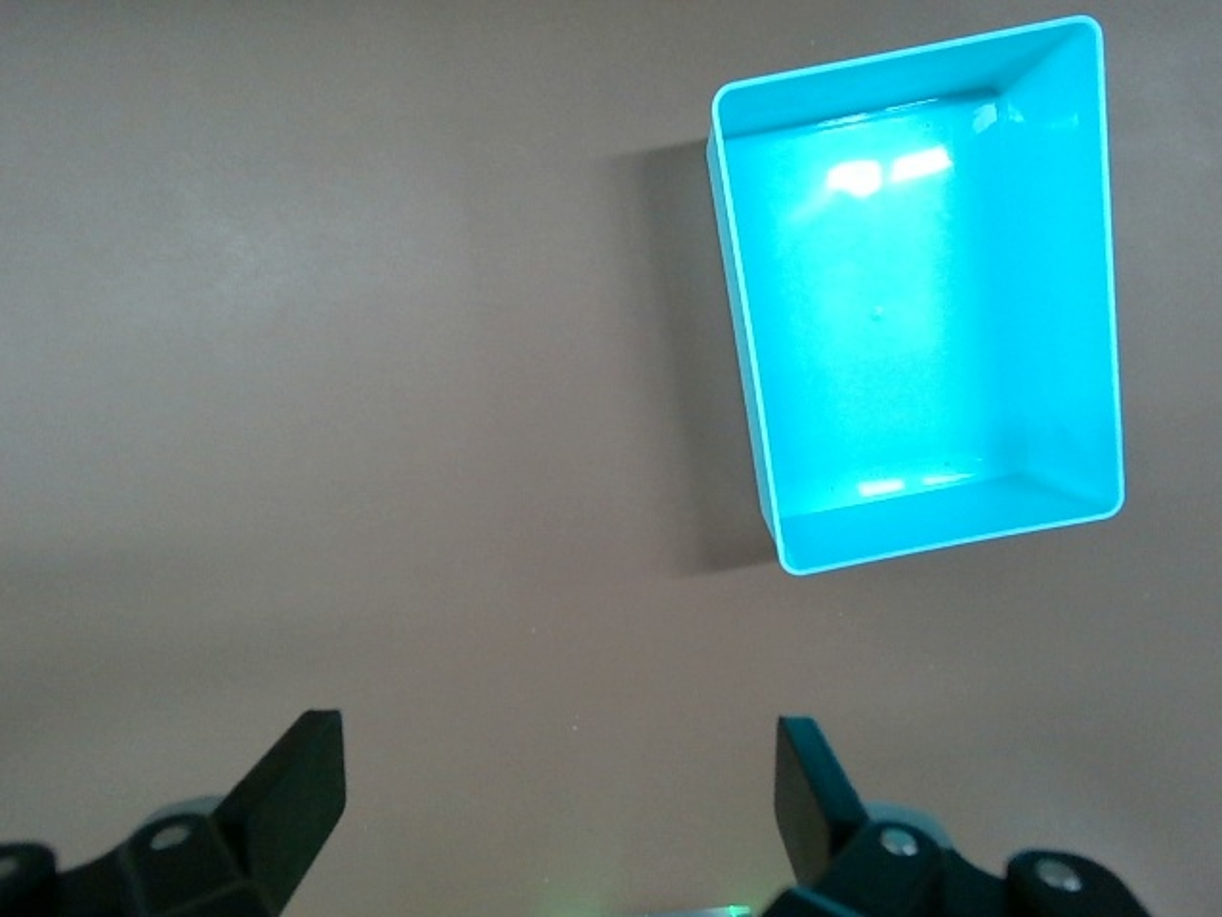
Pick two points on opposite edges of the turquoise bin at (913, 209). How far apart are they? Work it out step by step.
Physical size ≈ 33.0 cm
Opposite edges: (898, 52), (972, 539)
Apparent size = √((972 − 898)² + (539 − 52)²) = 493 px
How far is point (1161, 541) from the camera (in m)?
0.622
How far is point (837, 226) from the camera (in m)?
0.567
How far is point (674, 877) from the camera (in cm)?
67.7
